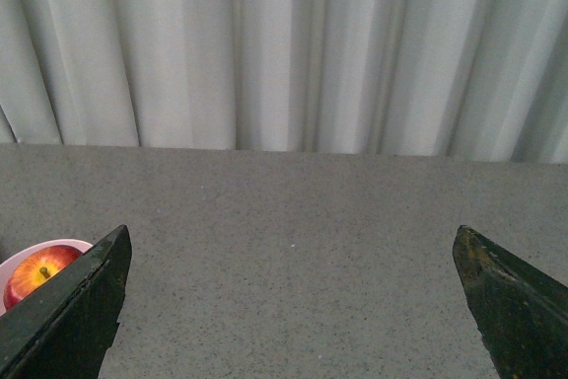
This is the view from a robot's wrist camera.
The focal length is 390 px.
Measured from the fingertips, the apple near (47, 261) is 13.6 inches away.
